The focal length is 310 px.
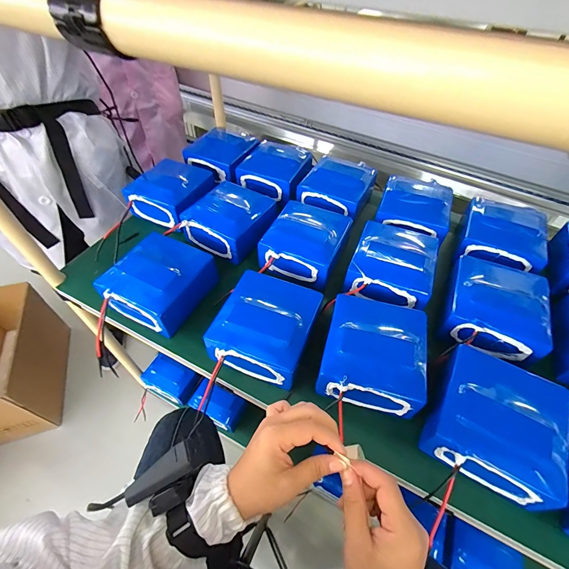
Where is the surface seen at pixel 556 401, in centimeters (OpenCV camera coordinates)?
(34.6, 14.9, 40.0)

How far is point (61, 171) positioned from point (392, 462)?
80.8 centimetres

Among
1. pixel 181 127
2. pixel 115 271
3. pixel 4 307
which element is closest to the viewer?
pixel 115 271

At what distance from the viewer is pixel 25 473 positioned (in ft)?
3.318

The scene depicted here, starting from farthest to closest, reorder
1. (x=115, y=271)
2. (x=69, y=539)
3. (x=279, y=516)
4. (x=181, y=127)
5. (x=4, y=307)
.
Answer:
(x=181, y=127), (x=4, y=307), (x=279, y=516), (x=115, y=271), (x=69, y=539)

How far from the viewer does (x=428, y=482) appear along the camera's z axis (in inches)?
16.25

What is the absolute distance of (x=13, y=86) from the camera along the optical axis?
1.774 feet

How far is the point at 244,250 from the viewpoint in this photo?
2.062 ft

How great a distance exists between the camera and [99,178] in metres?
0.702

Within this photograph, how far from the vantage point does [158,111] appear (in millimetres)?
1086

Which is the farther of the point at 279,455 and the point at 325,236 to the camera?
the point at 325,236

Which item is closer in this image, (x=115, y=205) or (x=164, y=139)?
(x=115, y=205)

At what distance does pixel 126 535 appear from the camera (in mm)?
277

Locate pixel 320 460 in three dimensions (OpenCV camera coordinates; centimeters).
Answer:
(3.4, 16.4, 29.3)

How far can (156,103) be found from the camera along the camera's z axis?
1.065 metres

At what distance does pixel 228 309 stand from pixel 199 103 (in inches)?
74.75

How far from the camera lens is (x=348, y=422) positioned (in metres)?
0.455

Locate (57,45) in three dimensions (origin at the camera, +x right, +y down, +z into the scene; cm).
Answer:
(-40.2, -42.4, 55.6)

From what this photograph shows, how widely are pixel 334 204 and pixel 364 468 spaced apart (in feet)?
1.702

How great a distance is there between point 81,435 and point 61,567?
40.72 inches

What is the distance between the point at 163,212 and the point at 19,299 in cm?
73.1

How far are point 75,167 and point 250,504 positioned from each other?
0.706 meters

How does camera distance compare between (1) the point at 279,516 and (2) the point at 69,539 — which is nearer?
(2) the point at 69,539
